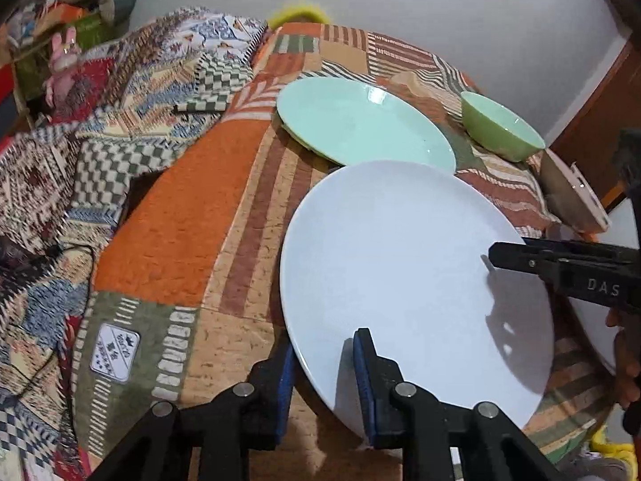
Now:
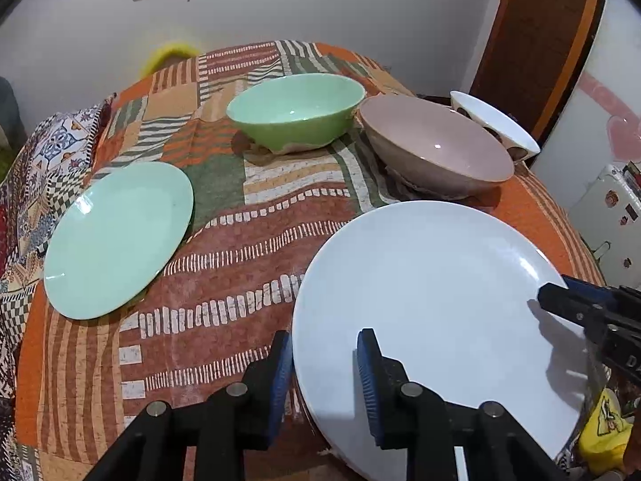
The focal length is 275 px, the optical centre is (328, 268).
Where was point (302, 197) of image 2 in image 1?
[521, 187]
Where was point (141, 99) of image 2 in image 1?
[312, 38]
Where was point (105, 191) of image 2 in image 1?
[343, 90]
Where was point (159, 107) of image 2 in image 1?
[334, 54]
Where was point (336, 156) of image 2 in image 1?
[526, 173]
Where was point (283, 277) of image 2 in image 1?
[527, 226]
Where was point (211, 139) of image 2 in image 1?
[429, 109]
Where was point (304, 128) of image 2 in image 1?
[520, 146]
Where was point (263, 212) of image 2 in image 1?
[500, 183]
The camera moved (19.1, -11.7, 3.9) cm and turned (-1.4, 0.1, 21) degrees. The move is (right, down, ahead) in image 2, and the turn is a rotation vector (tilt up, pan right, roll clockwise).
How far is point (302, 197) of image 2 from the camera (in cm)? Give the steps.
Match in image 1: (521, 187)
Lens distortion: too large to triangulate
Depth ≈ 20.6 cm
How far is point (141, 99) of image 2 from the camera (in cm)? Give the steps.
Match in image 1: (312, 38)
Lens distortion: too large to triangulate
Depth ≈ 41.8 cm
